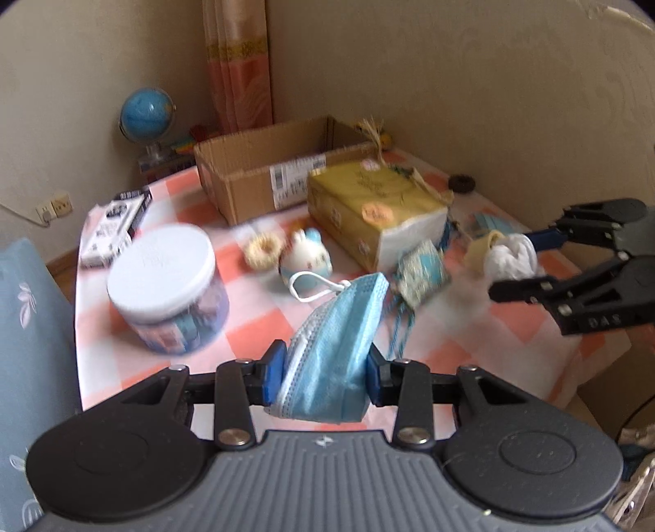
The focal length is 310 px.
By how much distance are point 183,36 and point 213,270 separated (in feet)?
3.916

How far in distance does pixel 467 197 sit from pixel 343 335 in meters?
0.379

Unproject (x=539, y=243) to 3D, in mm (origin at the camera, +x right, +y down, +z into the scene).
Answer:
(178, -27, 206)

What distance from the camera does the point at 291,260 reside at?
10.41 inches

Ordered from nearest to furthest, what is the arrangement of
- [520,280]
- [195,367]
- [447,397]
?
[447,397] → [520,280] → [195,367]

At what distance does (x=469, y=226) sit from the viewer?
14.28 inches

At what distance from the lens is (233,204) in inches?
13.13

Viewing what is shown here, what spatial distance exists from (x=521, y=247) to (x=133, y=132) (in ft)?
3.727

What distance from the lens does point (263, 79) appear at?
0.793 meters

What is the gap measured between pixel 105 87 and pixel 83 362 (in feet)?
3.718

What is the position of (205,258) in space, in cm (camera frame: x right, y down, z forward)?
(-9.2, -1.3, 22.5)

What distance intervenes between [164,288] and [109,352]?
11.7cm

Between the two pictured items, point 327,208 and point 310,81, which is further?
point 310,81

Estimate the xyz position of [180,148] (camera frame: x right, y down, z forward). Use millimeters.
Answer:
(-548, -483, 1001)

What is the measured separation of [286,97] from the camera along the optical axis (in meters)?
0.798

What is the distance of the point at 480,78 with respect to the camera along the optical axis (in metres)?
0.336

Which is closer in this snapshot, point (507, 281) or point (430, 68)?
point (507, 281)

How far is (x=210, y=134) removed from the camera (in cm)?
106.9

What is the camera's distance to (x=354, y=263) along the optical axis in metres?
0.316

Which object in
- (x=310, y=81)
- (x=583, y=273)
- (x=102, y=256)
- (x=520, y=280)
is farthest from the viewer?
(x=310, y=81)

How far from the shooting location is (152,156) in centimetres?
97.0

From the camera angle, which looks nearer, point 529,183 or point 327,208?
point 327,208

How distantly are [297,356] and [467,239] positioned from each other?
0.295 m
